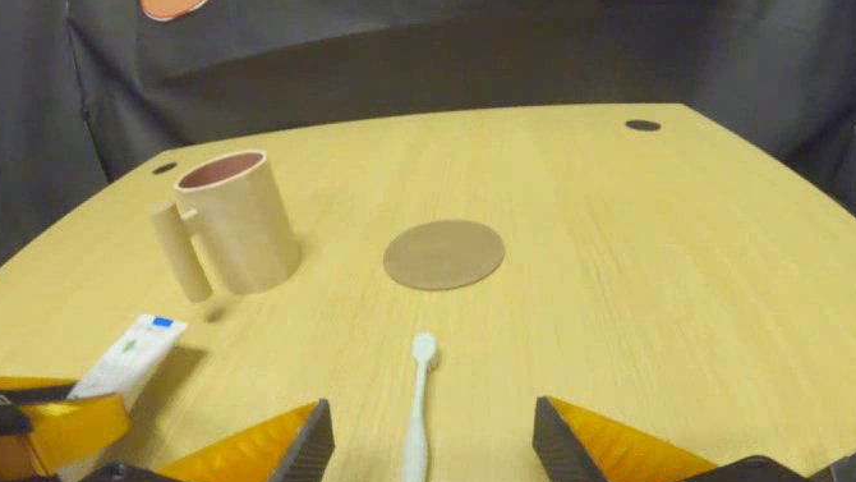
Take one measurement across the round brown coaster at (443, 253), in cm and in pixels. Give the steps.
Real size ≈ 8.6 cm
Opposite edges: (383, 259), (504, 251)
Size in the image = sqrt((504 - 383)^2 + (259 - 251)^2) = 121 px
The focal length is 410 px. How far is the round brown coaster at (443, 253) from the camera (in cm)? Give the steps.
Distance = focal length * real size / size in the image = 410 * 8.6 / 121 = 29.1 cm
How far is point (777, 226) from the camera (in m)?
0.26
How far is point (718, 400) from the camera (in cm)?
14.4
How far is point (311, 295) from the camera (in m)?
0.26
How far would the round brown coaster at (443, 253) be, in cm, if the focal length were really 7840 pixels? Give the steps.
Distance = focal length * real size / size in the image = 7840 * 8.6 / 121 = 557.2 cm
